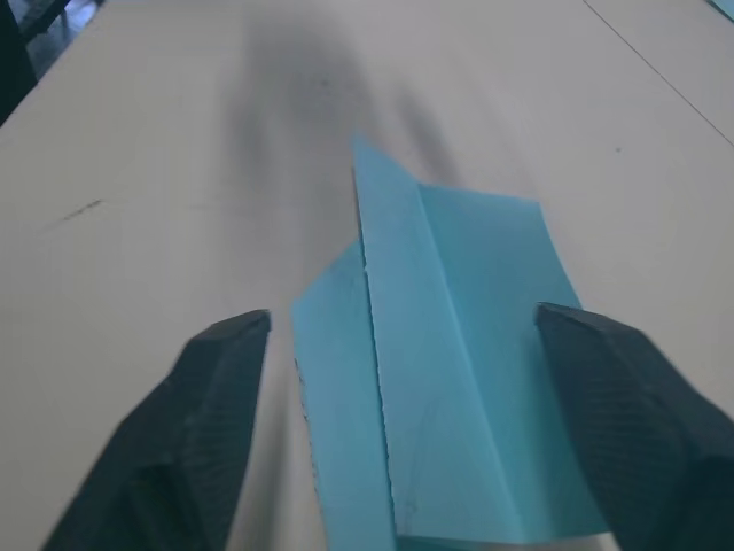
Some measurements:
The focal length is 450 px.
- depth separation point (523, 437) to point (225, 142): 3.5 in
- point (79, 496) depth (from camera): 2.3 in
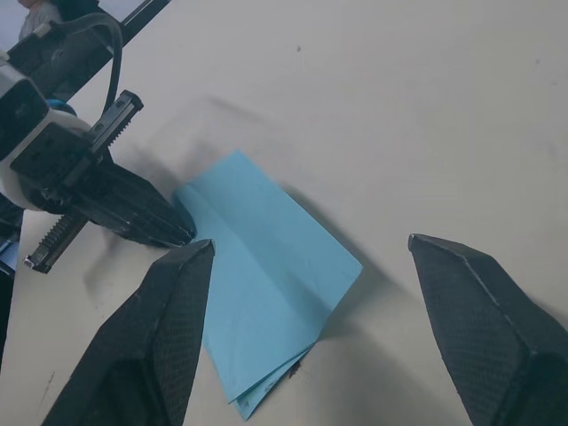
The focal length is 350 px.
- depth separation point (473, 323) to point (206, 210): 5.0 in
- point (311, 221) depth (from camera): 5.7 in
